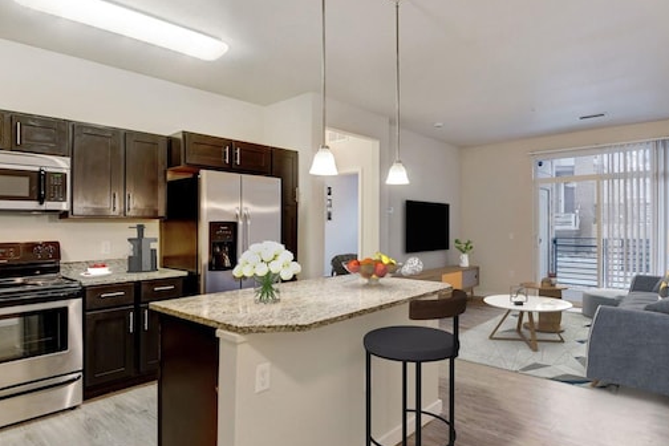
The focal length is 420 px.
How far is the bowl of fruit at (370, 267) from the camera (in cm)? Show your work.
Endpoints: (349, 273), (396, 262)
Actual span ≈ 32.0 cm
Apparent span = sqrt((396 - 349)^2 + (273 - 262)^2) = 48 px
Depth = focal length * actual span / apparent span = 420 * 32.0 / 48 = 280.0 cm
